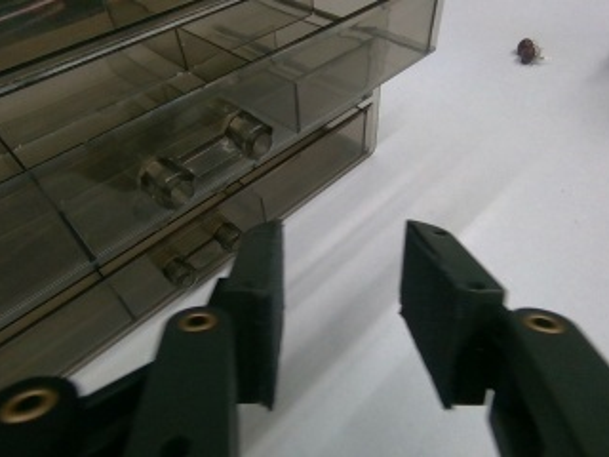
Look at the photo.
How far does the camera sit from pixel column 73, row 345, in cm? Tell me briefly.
The camera is 15.2 cm from pixel column 73, row 345.

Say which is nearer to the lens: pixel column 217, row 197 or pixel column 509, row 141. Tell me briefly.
Pixel column 217, row 197 is closest.

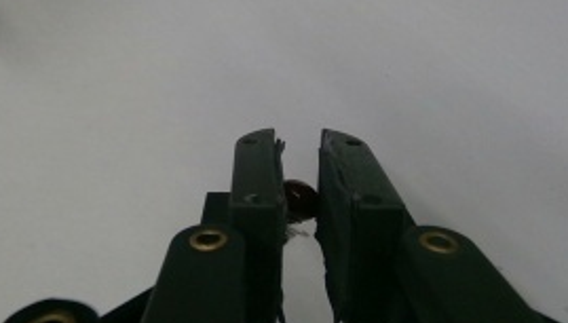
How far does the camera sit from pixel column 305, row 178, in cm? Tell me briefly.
The camera is 14.9 cm from pixel column 305, row 178.

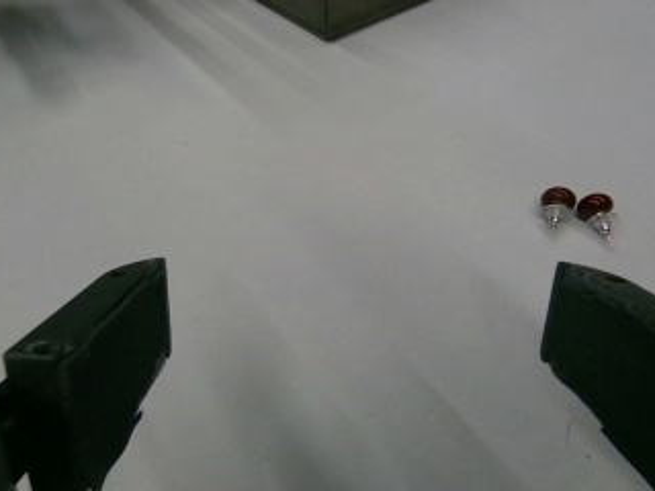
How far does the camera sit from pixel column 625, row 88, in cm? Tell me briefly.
The camera is 21.3 cm from pixel column 625, row 88.

